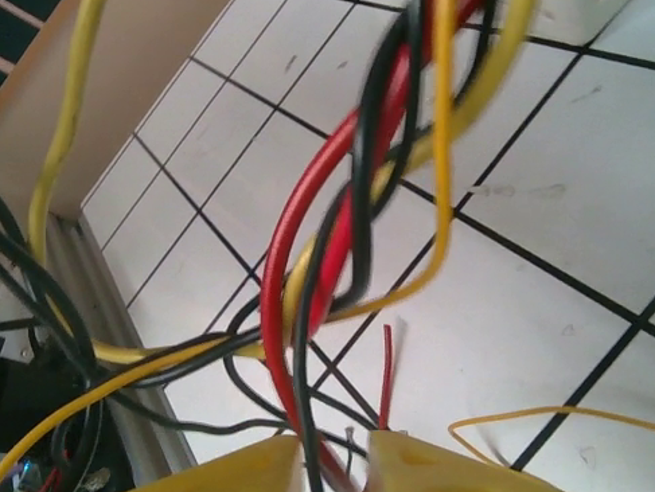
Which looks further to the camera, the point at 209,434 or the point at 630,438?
the point at 209,434

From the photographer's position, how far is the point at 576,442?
0.19 metres

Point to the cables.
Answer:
(339,205)

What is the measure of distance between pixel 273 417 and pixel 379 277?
0.309 feet

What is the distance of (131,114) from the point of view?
616 millimetres

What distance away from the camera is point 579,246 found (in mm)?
220

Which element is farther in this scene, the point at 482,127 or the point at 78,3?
the point at 78,3

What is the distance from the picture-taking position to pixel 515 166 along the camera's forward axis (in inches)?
10.08

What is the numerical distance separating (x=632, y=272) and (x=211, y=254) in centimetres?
26.8

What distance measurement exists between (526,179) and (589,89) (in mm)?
51

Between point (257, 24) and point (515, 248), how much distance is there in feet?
1.18

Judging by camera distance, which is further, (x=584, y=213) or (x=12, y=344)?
(x=12, y=344)

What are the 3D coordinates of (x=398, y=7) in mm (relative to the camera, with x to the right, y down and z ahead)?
(49, -164, 370)

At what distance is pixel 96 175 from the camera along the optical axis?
0.62 m

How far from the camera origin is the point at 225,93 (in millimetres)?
475

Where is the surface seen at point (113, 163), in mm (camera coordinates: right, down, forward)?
(-228, -88, 566)

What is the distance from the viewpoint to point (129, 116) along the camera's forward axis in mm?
616

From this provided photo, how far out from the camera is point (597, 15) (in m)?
0.25
